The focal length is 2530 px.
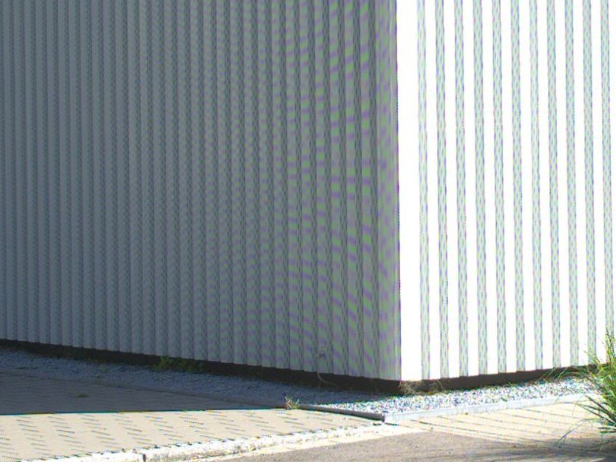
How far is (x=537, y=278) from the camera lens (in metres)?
15.3

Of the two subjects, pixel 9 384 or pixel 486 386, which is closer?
pixel 486 386

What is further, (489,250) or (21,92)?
(21,92)

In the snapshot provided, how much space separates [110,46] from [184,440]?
14.4ft

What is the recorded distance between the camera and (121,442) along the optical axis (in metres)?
13.8

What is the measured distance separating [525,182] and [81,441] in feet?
10.7

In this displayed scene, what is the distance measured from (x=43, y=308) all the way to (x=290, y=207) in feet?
10.4

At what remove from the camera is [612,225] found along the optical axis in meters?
15.6

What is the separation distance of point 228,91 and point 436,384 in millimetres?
2627

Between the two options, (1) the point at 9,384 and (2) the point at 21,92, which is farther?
(2) the point at 21,92

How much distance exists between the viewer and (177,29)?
16.7 meters

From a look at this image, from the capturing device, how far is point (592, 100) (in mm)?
15557

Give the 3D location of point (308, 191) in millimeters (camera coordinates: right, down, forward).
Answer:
(5, -244, 15623)

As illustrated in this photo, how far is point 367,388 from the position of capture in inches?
608

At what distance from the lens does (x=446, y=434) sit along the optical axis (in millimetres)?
14021

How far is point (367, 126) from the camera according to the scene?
1512cm

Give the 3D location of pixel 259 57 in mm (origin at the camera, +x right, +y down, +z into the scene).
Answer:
(-301, -1087, 15972)

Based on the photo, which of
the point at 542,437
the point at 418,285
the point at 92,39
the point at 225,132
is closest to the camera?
the point at 542,437

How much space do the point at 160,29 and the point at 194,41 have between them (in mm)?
467

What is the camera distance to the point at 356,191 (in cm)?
1521

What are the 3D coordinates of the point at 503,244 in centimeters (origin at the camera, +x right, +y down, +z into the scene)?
(117, 8, 1515)

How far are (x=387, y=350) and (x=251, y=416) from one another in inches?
35.4

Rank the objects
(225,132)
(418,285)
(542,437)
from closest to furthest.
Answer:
(542,437) < (418,285) < (225,132)
